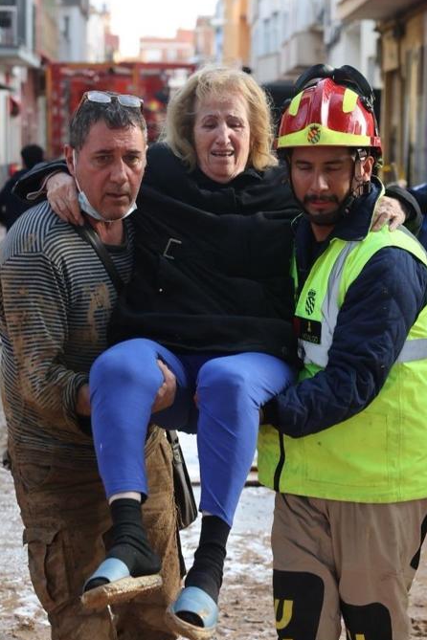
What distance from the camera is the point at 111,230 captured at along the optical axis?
13.5ft

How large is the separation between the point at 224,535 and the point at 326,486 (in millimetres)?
303

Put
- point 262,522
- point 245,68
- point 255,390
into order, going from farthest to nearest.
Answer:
point 262,522, point 245,68, point 255,390

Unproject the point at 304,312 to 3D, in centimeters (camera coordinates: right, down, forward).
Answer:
(23, -2, 401)

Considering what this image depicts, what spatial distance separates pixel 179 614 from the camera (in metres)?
3.62

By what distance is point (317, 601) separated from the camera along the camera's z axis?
395 cm

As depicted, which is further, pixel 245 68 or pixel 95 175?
pixel 245 68

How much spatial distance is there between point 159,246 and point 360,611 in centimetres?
108

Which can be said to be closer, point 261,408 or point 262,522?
point 261,408

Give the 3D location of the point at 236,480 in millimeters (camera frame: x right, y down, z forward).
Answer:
(57, 390, 3793)

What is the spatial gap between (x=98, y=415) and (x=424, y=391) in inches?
34.4

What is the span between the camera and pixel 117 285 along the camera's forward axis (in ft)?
13.4

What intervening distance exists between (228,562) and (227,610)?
2.97ft

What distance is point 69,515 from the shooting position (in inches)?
161

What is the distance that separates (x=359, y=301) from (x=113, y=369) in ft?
2.06

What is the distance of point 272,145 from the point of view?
466 cm

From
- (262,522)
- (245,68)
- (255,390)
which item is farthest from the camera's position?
(262,522)

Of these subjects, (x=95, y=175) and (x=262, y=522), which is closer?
(x=95, y=175)

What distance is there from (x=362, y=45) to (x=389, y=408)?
40462 millimetres

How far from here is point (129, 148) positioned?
3.97 metres

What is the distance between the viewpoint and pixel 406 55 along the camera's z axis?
3023 centimetres

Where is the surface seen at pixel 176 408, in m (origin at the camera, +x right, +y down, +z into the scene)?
(-0.09, 0.23, 3.98)

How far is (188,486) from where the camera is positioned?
4.48m
